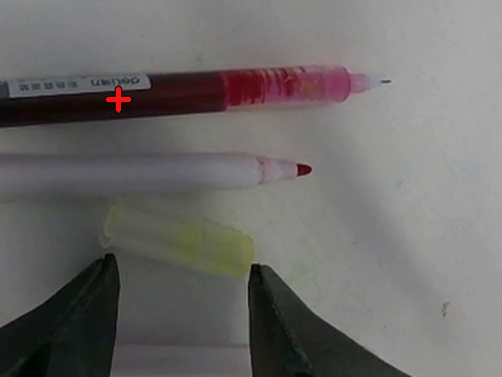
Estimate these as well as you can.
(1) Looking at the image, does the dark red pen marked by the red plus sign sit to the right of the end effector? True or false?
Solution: false
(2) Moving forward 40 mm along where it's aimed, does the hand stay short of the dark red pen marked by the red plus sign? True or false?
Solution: false
